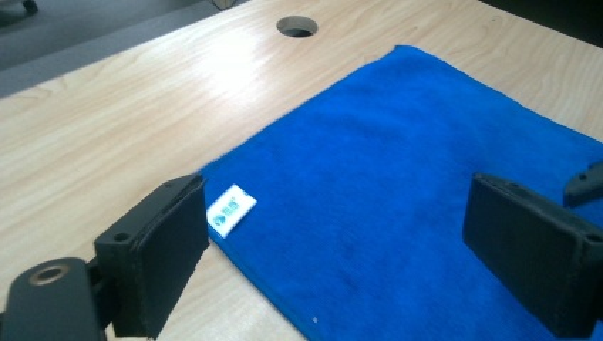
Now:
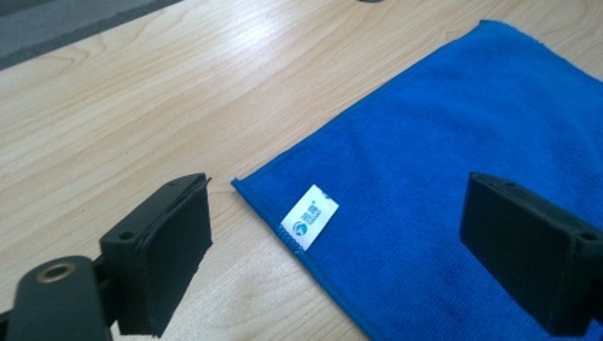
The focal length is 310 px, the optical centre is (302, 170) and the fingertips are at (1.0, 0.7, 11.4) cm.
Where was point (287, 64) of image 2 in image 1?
[224, 91]
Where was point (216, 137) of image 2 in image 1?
[156, 152]
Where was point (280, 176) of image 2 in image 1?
[209, 180]
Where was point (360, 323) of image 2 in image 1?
[268, 295]
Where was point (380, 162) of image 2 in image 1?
[296, 164]
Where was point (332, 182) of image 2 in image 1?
[252, 182]
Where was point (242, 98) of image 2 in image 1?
[182, 120]
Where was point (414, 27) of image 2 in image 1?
[337, 54]
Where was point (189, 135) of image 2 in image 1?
[133, 153]
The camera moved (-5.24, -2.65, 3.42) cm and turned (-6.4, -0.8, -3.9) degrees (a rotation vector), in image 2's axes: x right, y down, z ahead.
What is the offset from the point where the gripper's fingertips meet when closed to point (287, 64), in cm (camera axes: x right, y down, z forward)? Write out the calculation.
Same point in image 1: (224, 91)
Lens distortion: small
Corrected for the turn = (224, 91) rotated by (6.4, 0.8, 3.9) degrees = (233, 48)
Parallax in x = 233 − 287 = -54 px
Pixels from centre = 233 − 302 = -69 px
Depth = (focal length × move right − pixels from centre × move ahead) ÷ parallax = (310 × (-5.24) − (-69) × 3.42) ÷ (-54) = (-1624.4 − (-235.98)) ÷ (-54) = -1388.42 ÷ (-54) = 25.7 cm
Right of the camera = (x − centre x) × depth ÷ focal length = (287 − 302) × 25.7 ÷ 310 = -1.2 cm
Down from the camera = (y − centre y) × depth ÷ focal length = (64 − 170) × 25.7 ÷ 310 = -8.8 cm
Offset = (right, down, depth) − fingertips = (-1.2, -8.8, 25.7) − (1.0, 0.7, 11.4) = (-2.2, -9.5, 14.3) cm
Would the fingertips close on that exact spot? no
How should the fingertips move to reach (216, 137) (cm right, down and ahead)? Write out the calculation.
Same point in image 1: (156, 152)
Lens distortion: small
Corrected for the turn = (156, 152) rotated by (6.4, 0.8, 3.9) degrees = (162, 107)
Parallax in x = 162 − 216 = -54 px
Pixels from centre = 162 − 302 = -140 px
Depth = (focal length × move right − pixels from centre × move ahead) ÷ parallax = (310 × (-5.24) − (-140) × 3.42) ÷ (-54) = (-1624.4 − (-478.8)) ÷ (-54) = -1145.6 ÷ (-54) = 21.2 cm
Right of the camera = (x − centre x) × depth ÷ focal length = (216 − 302) × 21.2 ÷ 310 = -5.9 cm
Down from the camera = (y − centre y) × depth ÷ focal length = (137 − 170) × 21.2 ÷ 310 = -2.3 cm
Offset = (right, down, depth) − fingertips = (-5.9, -2.3, 21.2) − (1.0, 0.7, 11.4) = (-6.9, -3.0, 9.8) cm
Would the fingertips close on that exact spot? no
